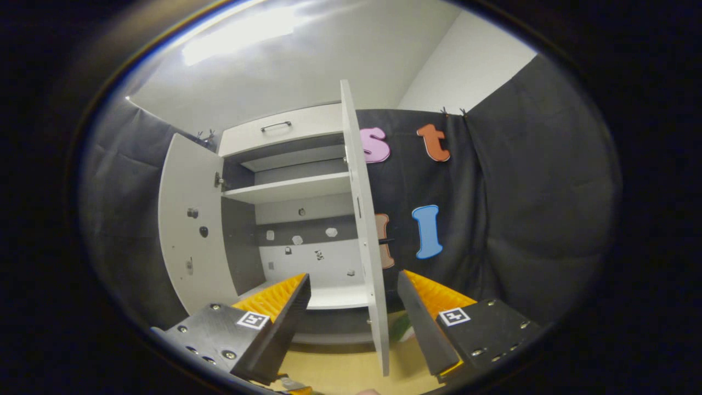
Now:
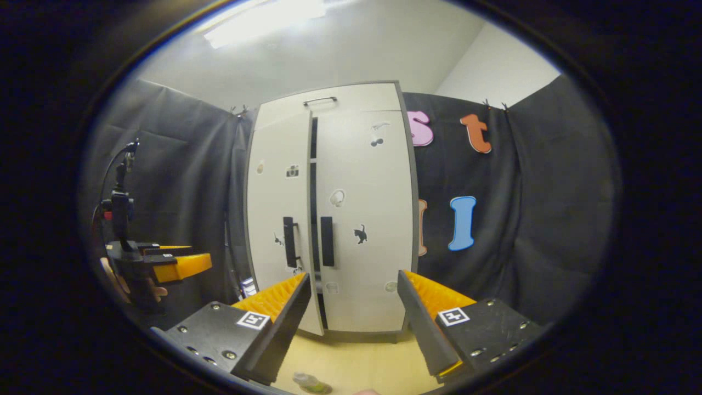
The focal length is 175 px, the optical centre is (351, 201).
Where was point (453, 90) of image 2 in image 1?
[412, 102]
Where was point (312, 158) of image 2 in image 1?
[272, 182]
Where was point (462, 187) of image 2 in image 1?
[423, 197]
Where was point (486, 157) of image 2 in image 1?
[445, 165]
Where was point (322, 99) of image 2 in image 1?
[277, 124]
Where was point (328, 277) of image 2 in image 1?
hidden
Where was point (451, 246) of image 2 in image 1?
[419, 254]
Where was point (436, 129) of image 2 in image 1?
[393, 143]
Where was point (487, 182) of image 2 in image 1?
[449, 189]
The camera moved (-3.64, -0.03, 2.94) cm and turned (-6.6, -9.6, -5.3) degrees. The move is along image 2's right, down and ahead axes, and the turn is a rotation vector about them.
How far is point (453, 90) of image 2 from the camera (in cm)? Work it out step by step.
Match in image 1: (412, 102)
Lens distortion: too large to triangulate
Estimated depth ≈ 136.0 cm
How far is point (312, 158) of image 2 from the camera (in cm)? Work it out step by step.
Match in image 1: (272, 182)
Lens distortion: too large to triangulate
Estimated depth ≈ 48.2 cm
